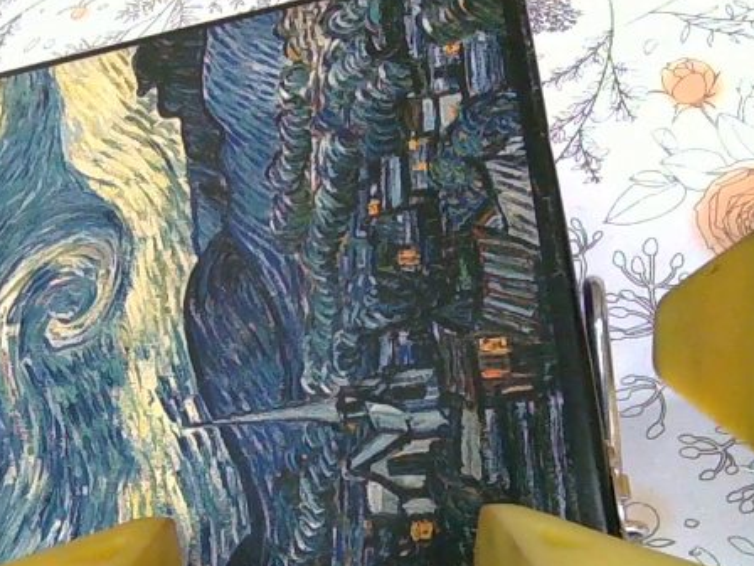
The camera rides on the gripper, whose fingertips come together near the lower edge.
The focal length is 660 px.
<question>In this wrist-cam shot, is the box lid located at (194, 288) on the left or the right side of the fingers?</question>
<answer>left</answer>
